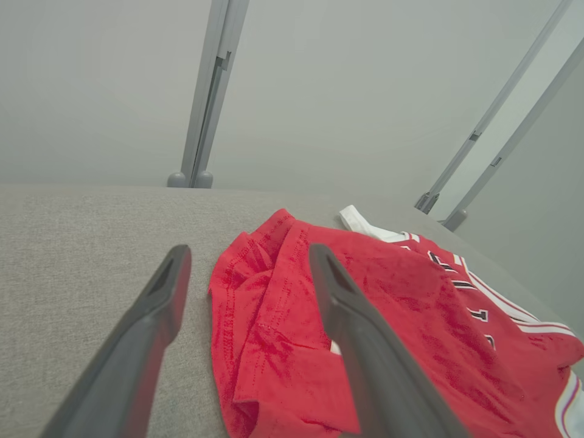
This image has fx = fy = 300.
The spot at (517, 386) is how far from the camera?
about 0.249 m
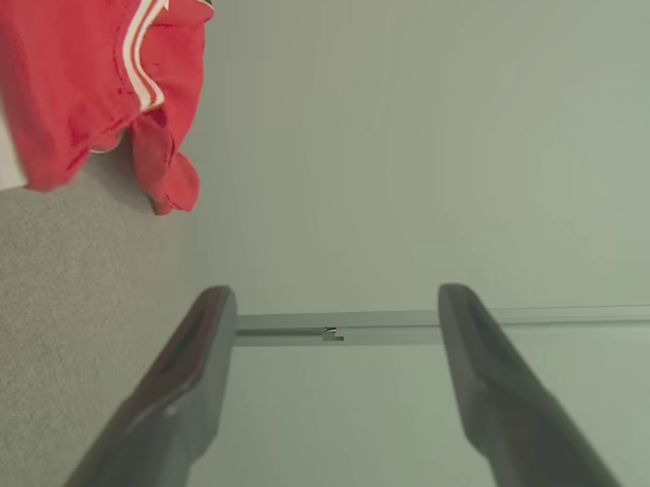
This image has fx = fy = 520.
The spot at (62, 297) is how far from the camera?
about 0.234 m
